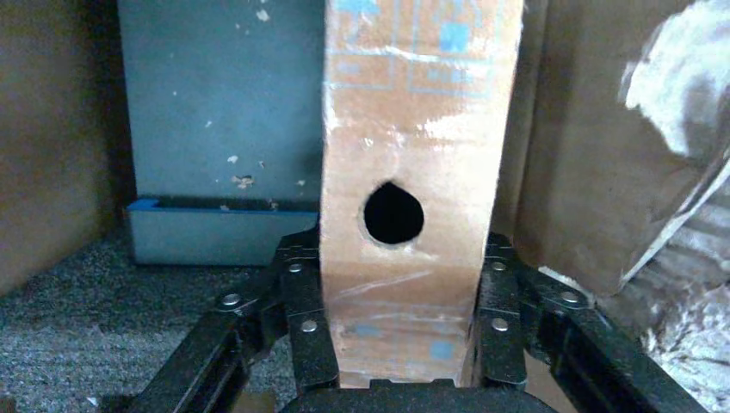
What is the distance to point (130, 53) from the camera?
22.9 centimetres

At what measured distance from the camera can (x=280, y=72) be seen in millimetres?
236

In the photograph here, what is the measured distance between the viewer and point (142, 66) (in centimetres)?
23.2

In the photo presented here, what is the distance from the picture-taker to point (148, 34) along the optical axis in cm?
22.7

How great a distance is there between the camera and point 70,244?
0.259m

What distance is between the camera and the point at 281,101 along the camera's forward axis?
0.242 metres

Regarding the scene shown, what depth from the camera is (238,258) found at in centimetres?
25.8

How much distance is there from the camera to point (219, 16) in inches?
8.85
